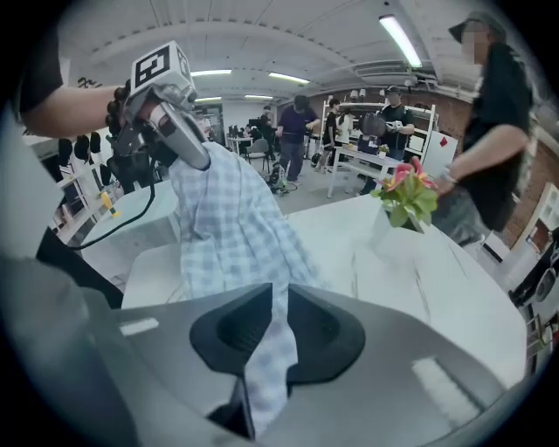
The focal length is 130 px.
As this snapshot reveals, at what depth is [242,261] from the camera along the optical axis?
0.539ft

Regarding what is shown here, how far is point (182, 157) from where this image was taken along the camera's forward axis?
12.7 centimetres

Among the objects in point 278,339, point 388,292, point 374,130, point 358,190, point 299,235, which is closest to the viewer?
point 278,339

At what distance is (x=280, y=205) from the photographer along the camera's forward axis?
1813 mm

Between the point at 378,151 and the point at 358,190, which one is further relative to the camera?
the point at 358,190

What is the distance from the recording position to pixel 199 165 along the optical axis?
5.44 inches

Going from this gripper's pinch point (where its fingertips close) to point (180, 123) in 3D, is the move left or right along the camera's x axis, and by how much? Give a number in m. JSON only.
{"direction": "left", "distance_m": 0.110}

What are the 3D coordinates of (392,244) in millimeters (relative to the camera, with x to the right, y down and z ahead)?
(181, 42, 178)

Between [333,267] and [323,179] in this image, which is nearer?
[333,267]

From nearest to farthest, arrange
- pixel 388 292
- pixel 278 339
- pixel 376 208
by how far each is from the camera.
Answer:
pixel 278 339, pixel 388 292, pixel 376 208

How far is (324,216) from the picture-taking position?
0.283 m

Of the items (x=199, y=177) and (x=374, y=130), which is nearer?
(x=199, y=177)

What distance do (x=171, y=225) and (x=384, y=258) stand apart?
0.691 metres

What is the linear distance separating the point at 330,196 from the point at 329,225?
1.937m

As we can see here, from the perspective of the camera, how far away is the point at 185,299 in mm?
125

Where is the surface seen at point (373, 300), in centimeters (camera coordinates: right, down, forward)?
(11.7, 10.5, 13.4)

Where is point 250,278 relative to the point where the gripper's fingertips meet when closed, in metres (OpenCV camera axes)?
(-0.033, 0.019, 0.044)

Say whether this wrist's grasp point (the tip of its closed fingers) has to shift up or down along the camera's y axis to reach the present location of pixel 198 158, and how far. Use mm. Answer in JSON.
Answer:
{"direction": "up", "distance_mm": 126}

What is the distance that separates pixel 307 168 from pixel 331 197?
179.8 centimetres

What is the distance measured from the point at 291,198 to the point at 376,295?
190.5 centimetres

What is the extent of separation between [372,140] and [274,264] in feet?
5.909

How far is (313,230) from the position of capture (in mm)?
247

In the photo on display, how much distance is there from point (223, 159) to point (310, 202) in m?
1.840

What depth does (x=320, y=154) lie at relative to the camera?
3569 mm

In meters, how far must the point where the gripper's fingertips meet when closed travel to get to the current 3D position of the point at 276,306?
0.050

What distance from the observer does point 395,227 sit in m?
0.144

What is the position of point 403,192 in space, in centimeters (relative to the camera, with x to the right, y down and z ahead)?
(17.2, -3.9, 14.8)
